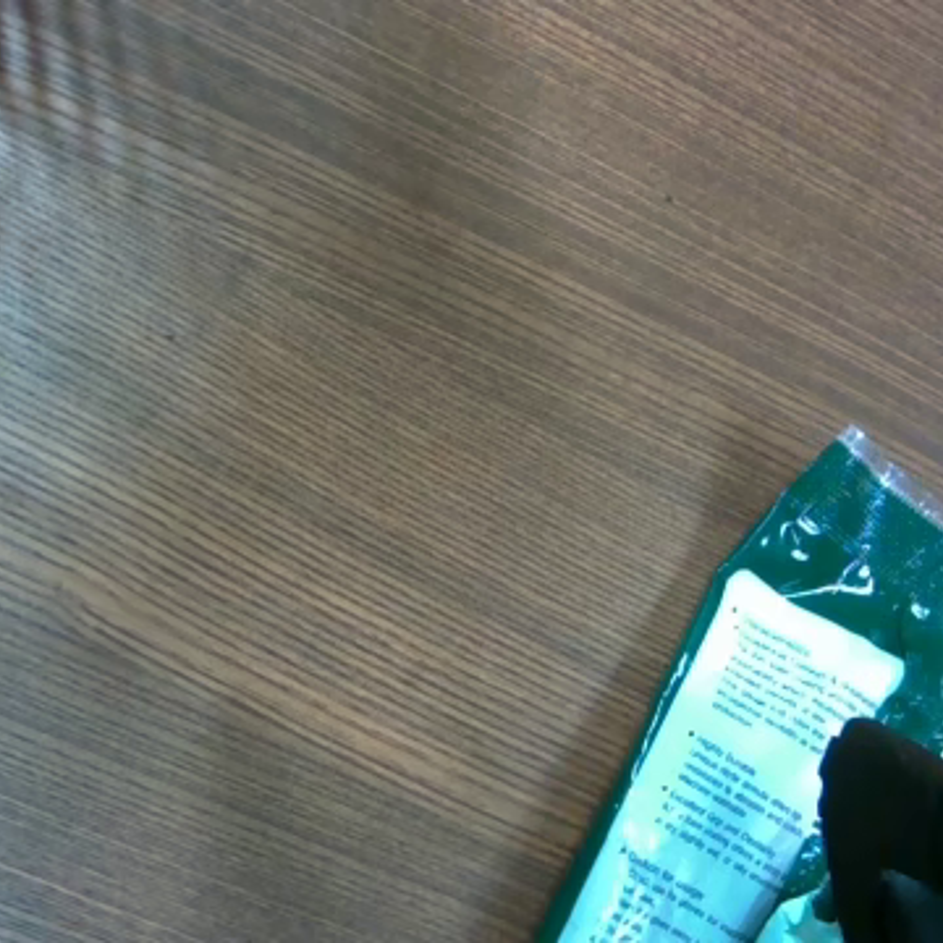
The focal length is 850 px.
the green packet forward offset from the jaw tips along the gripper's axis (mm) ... 118
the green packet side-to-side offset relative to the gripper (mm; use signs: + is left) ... -134
